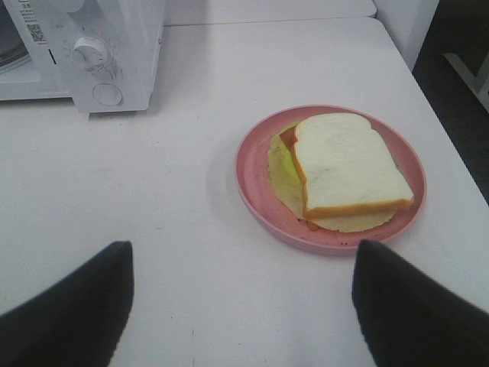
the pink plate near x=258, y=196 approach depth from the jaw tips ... 29cm
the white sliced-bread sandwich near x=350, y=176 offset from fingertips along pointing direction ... 27cm
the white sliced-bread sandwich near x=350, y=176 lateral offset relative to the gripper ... 12cm to the right
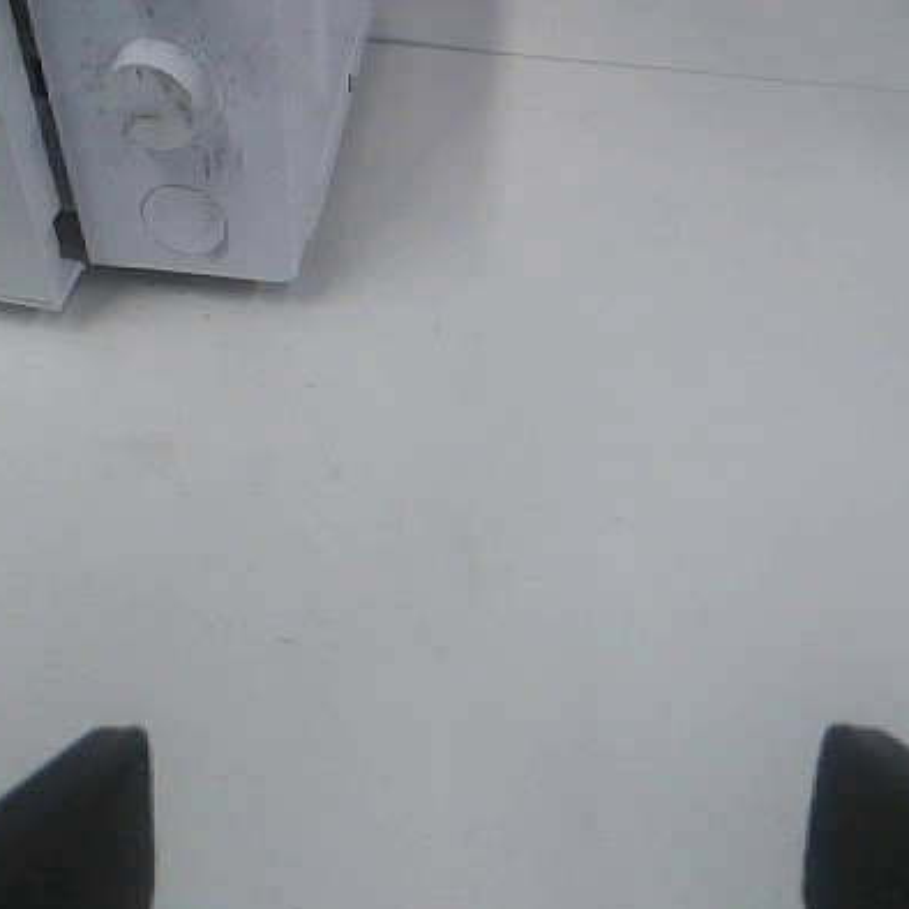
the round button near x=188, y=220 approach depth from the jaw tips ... 41cm
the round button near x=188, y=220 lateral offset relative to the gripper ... 12cm to the left
